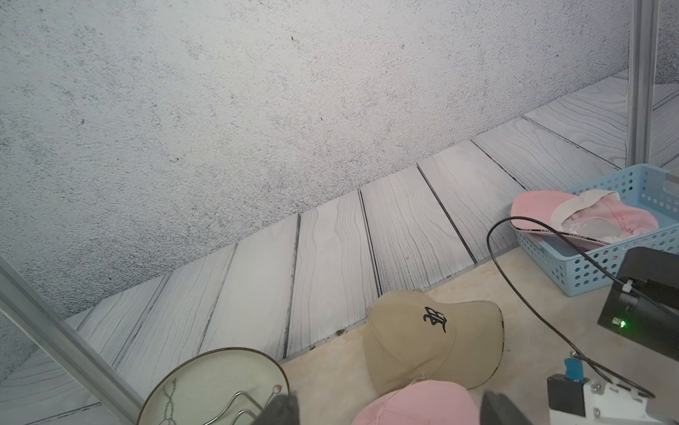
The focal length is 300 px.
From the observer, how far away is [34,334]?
1.679 ft

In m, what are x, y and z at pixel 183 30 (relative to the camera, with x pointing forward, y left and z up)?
(0.484, 0.217, 0.242)

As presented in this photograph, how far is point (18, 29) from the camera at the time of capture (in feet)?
1.546

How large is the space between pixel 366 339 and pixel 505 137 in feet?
1.498

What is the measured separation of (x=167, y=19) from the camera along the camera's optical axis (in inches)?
18.82

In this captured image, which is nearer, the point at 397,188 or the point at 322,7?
the point at 322,7

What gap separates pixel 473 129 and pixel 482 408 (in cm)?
58.2

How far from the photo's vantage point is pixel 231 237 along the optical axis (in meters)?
0.580

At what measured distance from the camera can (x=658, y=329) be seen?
0.192m

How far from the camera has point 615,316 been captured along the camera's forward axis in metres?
0.210

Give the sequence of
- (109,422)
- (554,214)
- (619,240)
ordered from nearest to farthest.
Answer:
(619,240) < (554,214) < (109,422)

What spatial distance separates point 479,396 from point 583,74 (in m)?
0.607

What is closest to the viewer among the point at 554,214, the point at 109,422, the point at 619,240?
the point at 619,240

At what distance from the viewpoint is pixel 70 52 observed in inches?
18.99

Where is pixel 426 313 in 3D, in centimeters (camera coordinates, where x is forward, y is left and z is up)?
(45.4, -13.8, -14.9)

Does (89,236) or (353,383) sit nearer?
(353,383)

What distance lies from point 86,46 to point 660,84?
0.991m

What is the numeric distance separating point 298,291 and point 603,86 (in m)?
0.732

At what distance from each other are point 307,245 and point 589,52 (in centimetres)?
65.6

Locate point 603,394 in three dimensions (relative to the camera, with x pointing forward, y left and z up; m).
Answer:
(0.219, -0.219, -0.142)

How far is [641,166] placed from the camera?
524mm

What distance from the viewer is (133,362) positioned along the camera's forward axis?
577 millimetres
